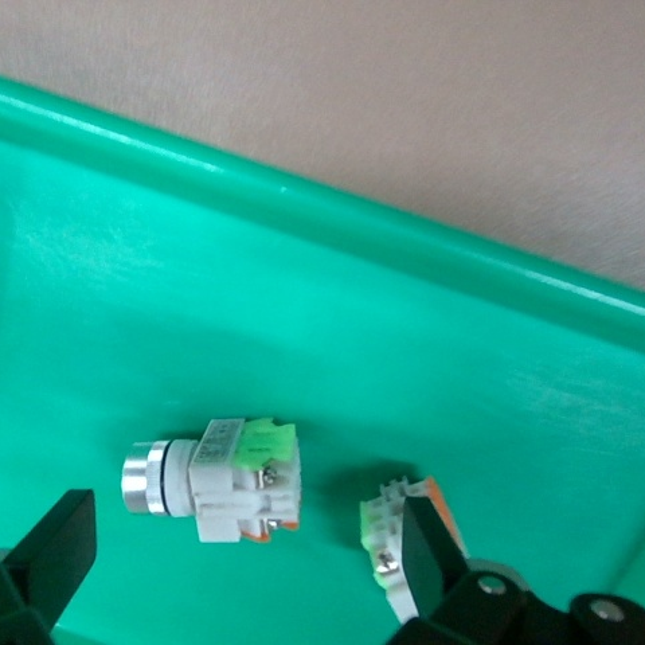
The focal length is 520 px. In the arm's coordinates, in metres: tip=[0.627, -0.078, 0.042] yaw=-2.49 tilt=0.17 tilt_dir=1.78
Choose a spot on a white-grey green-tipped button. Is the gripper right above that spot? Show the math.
White-grey green-tipped button: at (218, 481)
Where the gripper would land: (253, 510)
Gap right in the picture ≈ -0.011 m
Gap up in the picture ≈ 0.010 m
Picture right, in the arm's axes = (cos(yaw), sin(yaw)) = (cos(-2.49), sin(-2.49)) = (-0.795, -0.606)
Picture up, in the arm's axes = (-sin(yaw), cos(yaw)) = (0.606, -0.795)
Move = gap right × picture right + gap up × picture up = -0.011 × (-0.795, -0.606) + 0.010 × (0.606, -0.795) = (0.015, -0.001) m
Target = tip + move = (0.627, -0.078) + (0.015, -0.001) = (0.642, -0.079) m
Distance to move = √(0.015² + (-0.001)²) = 0.015 m
Lined up (within 0.02 m)? 0.015 < 0.02, so yes
